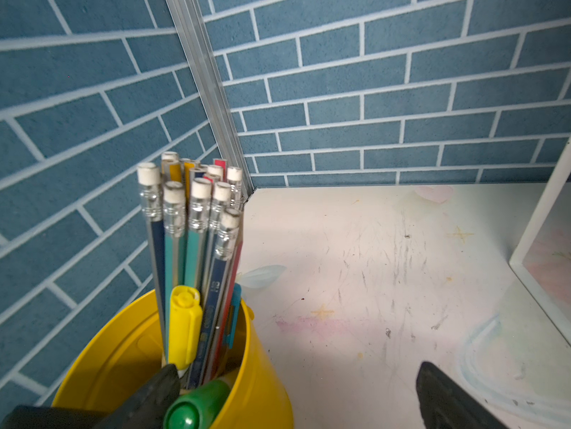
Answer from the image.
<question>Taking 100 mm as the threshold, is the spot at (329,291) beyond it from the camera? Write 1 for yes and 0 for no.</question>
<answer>1</answer>
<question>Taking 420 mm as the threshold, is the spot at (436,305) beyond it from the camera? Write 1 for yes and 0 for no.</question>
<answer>0</answer>
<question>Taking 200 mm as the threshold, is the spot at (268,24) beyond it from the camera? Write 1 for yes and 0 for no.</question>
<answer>1</answer>
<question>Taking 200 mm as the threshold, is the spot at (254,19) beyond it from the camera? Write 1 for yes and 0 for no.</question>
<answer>1</answer>
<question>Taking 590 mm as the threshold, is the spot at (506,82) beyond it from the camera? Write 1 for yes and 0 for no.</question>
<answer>0</answer>
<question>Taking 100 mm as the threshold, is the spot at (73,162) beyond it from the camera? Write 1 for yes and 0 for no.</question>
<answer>1</answer>
